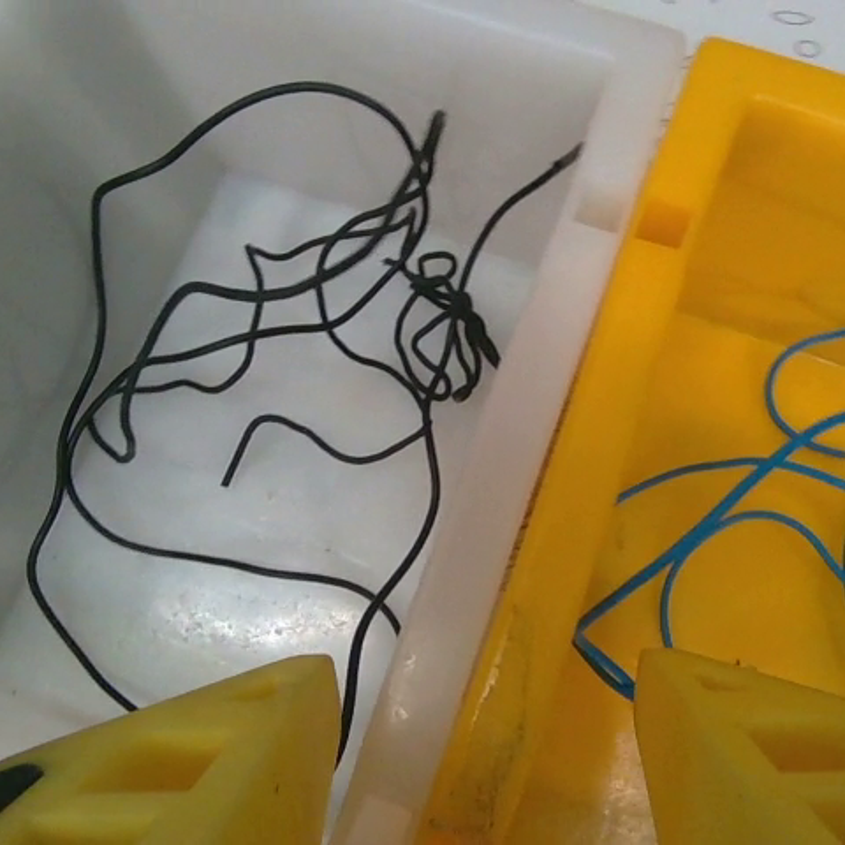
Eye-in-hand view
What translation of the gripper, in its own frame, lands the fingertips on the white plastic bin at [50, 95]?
left: 8.3 cm / up: 7.3 cm / forward: 7.6 cm
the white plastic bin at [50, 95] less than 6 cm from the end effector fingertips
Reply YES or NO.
NO
